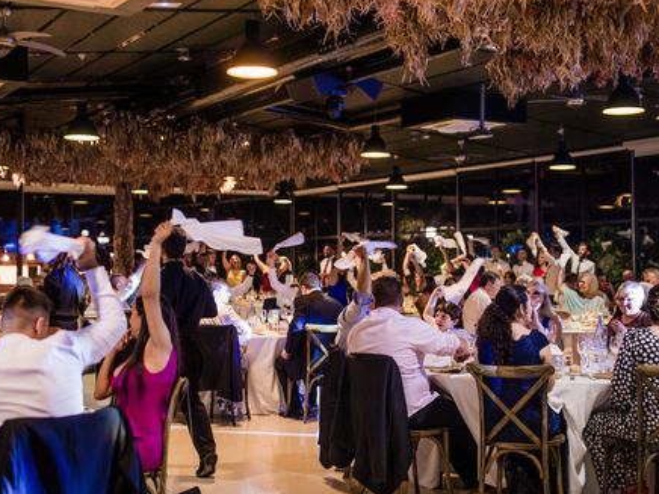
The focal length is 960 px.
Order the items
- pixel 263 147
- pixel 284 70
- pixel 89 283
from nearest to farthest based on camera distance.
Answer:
pixel 89 283 → pixel 284 70 → pixel 263 147

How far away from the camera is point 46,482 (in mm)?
3504

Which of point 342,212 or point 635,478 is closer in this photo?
point 635,478

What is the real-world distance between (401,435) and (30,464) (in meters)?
2.93

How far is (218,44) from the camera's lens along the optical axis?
10409 mm

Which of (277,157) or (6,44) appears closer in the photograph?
(6,44)

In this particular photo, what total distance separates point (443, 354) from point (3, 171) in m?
11.2

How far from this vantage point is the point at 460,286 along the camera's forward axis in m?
8.28

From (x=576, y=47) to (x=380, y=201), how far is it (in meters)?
16.6

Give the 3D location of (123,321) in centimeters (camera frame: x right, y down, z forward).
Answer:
(-90, 32, 421)

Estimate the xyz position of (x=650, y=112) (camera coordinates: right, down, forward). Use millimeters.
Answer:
(4516, -1891, 13323)

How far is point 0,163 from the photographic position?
47.6 feet

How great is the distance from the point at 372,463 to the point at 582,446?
4.53 ft

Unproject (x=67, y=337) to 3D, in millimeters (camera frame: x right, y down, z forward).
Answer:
(-1081, 373, 3964)

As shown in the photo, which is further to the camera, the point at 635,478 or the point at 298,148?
the point at 298,148

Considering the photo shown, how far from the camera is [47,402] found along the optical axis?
12.1 feet

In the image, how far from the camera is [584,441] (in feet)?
20.2

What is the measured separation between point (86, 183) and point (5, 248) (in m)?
8.88

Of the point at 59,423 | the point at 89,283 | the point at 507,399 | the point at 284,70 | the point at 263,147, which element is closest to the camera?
the point at 59,423

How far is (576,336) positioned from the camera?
961cm

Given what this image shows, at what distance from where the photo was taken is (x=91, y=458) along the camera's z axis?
11.9 ft

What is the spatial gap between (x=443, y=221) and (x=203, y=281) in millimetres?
13985

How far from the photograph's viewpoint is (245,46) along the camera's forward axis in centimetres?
864
